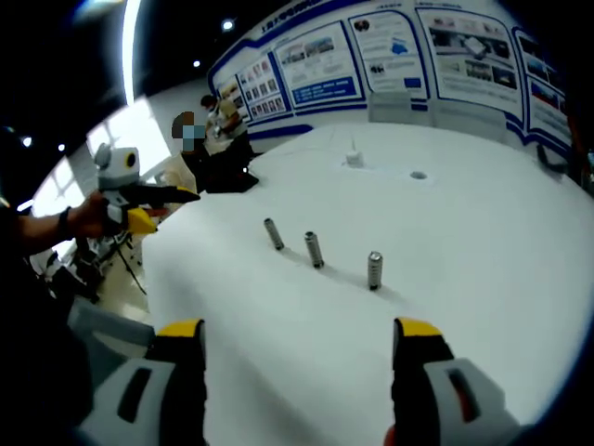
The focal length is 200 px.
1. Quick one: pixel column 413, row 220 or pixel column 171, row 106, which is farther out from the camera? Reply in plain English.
pixel column 171, row 106
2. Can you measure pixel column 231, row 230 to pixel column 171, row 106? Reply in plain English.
Just about 177.1 inches.
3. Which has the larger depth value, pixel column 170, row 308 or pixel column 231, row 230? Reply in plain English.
Probably pixel column 231, row 230.
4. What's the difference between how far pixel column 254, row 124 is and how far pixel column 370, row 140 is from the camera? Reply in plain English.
Just about 102.4 inches.
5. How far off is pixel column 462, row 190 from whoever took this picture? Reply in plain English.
Its depth is about 11.7 inches.
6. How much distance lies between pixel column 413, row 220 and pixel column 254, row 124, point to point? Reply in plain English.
The distance is about 146.6 inches.
